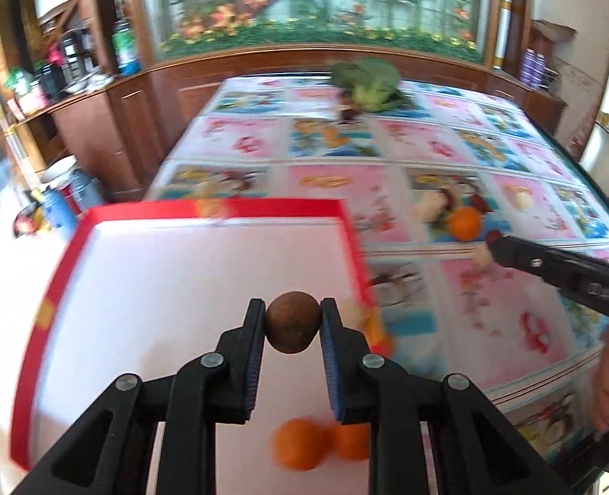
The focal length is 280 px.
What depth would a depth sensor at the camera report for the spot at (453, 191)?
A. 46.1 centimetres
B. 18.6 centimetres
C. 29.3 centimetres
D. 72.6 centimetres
C
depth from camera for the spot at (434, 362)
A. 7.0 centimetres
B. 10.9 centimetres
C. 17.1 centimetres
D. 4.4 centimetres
C
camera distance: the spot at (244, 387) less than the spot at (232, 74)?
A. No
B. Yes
B
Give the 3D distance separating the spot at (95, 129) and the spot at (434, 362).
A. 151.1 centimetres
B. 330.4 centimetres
A
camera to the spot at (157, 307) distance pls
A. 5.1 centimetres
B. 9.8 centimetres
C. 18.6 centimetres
C
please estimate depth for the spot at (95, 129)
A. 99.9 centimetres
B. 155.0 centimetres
A
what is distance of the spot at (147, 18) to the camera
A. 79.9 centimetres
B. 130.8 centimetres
A
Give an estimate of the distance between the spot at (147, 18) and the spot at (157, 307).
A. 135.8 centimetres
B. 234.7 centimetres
A
